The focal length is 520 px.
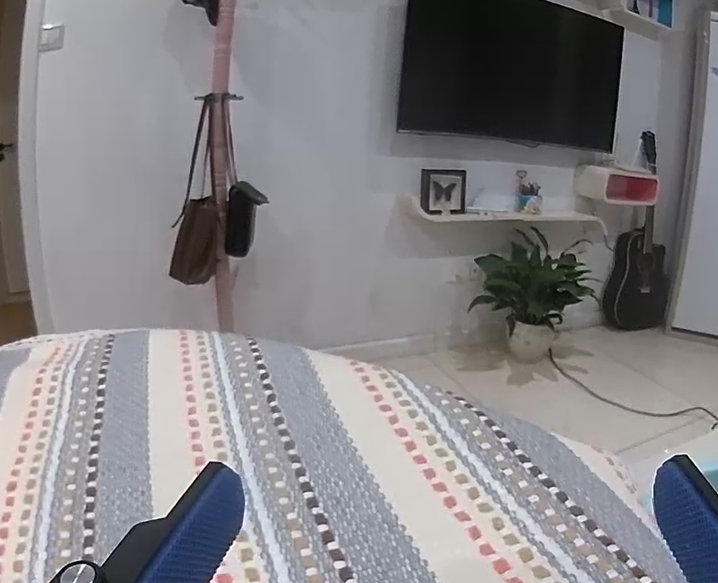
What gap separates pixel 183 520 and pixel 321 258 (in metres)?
1.851

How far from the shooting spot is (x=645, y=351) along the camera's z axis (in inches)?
85.08

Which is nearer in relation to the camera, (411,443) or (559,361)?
(411,443)

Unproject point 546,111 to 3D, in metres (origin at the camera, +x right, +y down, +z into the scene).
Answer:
(0.753, -0.760, 1.983)

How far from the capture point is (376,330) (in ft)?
6.830

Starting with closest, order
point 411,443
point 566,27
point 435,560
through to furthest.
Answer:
point 435,560, point 411,443, point 566,27

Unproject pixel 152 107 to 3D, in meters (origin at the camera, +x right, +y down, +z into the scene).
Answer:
(-0.709, -0.610, 1.581)

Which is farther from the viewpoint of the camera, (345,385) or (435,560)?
(345,385)

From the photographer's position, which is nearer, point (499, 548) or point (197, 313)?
point (499, 548)

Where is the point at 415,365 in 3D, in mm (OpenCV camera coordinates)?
(226, 293, 2071)

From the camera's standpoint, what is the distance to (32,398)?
33.6 cm

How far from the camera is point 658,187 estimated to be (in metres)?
2.371

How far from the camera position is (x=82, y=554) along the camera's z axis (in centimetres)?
21.2

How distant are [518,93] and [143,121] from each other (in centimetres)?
141.1

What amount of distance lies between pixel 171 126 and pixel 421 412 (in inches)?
62.48

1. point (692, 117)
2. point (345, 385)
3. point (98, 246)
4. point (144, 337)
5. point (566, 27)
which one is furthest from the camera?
point (692, 117)

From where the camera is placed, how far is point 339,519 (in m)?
0.250

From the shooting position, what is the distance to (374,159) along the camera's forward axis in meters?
1.882

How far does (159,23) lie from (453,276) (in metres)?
1.504

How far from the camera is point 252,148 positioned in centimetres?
173.3

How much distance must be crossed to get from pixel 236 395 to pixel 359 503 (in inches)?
5.11

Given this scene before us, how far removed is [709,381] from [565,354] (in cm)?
67.0

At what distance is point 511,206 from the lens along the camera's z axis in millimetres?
2121
